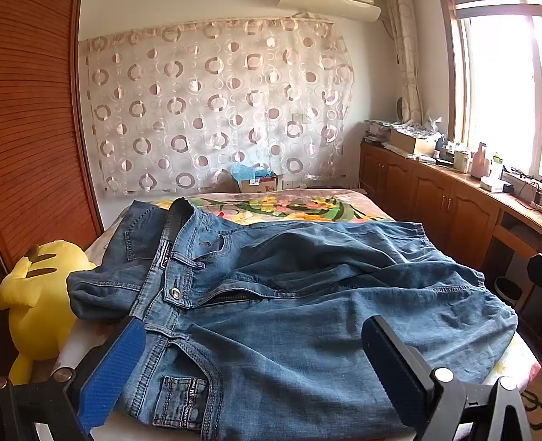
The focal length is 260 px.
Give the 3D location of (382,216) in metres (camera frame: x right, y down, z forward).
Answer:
(0.597, -0.031, 1.319)

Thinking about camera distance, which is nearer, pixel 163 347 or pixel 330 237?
pixel 163 347

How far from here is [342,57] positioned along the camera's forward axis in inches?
74.37

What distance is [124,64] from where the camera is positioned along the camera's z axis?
1.585m

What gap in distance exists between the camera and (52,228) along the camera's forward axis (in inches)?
29.24

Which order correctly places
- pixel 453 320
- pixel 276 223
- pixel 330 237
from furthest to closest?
1. pixel 276 223
2. pixel 330 237
3. pixel 453 320

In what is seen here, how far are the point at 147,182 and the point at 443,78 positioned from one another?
8.323 ft

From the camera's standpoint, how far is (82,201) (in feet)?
3.297

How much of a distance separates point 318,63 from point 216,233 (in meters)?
2.000

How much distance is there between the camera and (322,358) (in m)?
0.256

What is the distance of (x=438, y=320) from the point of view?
30.2 cm

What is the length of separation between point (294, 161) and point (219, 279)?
192.3 cm

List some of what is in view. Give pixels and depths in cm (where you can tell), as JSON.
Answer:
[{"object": "yellow plush toy", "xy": [41, 297], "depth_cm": 38.4}, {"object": "wooden wardrobe", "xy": [2, 152]}]

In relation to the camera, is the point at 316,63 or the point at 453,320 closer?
the point at 453,320

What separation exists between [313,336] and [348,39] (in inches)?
94.70

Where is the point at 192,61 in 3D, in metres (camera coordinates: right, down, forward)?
(-0.581, -1.250, 1.712)

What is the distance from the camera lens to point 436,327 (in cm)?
28.9

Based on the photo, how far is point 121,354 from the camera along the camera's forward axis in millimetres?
77
